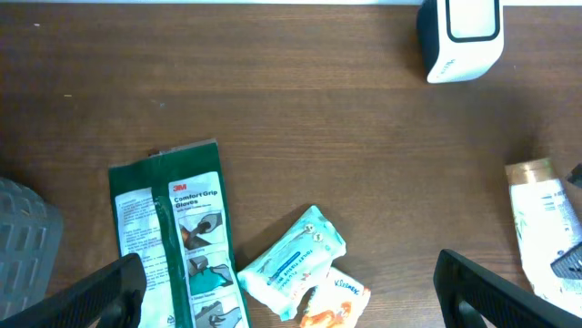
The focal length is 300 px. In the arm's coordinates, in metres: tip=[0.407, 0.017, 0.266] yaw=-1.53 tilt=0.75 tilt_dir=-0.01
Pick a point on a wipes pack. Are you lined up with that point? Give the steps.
Wipes pack: at (289, 269)
Going straight down, the gripper lands at: (280, 257)
Offset right in the picture ~ 0.010 m
Offset up in the picture ~ -0.011 m
Picture right, in the arm's axes = (cos(yaw), sin(yaw)) = (cos(-1.53), sin(-1.53)) = (0.041, -0.999)
Picture up, in the arm's axes = (-sin(yaw), cos(yaw)) = (0.999, 0.041)
Move = offset right * picture right + offset up * picture up = 0.010 * (0.041, -0.999) + (-0.011) * (0.999, 0.041) = (-0.011, -0.010) m
New position = tip + move = (0.407, 0.017) + (-0.011, -0.010) = (0.396, 0.007) m
Length of the move = sqrt((-0.011)**2 + (-0.010)**2) = 0.015 m
Lined up (within 0.02 m)? 0.015 < 0.02, so yes
